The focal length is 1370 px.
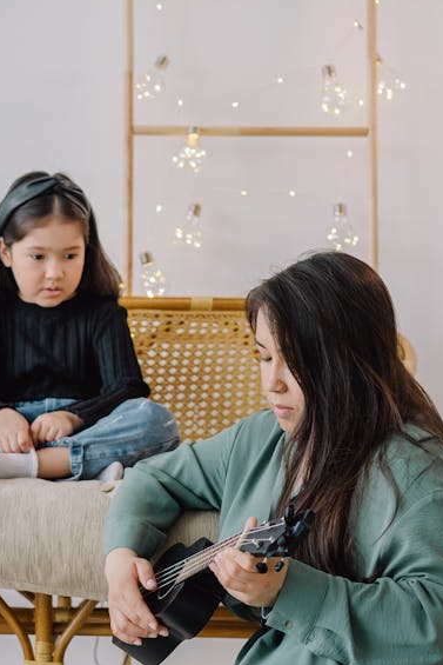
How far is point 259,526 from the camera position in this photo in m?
1.45

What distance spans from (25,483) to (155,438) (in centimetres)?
30

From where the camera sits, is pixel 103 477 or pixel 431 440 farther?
pixel 103 477

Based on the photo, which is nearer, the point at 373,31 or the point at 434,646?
the point at 434,646

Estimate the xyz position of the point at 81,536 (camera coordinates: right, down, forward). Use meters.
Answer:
(-0.19, 0.27, 1.81)

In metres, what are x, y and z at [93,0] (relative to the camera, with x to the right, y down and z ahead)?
(-0.26, -0.66, 2.81)

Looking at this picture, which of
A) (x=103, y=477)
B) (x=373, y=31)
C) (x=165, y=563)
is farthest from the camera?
(x=373, y=31)

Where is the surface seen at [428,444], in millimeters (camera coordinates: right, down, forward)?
(229, 124, 1529)

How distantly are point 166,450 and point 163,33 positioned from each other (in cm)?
99

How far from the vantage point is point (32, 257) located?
232 cm

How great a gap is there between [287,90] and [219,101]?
0.14 metres

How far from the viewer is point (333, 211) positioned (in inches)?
110

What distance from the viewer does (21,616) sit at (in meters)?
2.00

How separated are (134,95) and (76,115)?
12 centimetres

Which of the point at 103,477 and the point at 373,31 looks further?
the point at 373,31

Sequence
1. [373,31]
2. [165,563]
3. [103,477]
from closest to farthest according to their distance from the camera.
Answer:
1. [165,563]
2. [103,477]
3. [373,31]

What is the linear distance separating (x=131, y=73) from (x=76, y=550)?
117 centimetres

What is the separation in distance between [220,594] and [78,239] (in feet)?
3.15

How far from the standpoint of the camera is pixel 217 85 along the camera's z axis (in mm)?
2800

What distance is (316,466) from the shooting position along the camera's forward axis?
1.52m

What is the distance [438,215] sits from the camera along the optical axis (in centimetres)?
278

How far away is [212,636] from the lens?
1.96 metres

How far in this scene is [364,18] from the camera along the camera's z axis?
2803mm
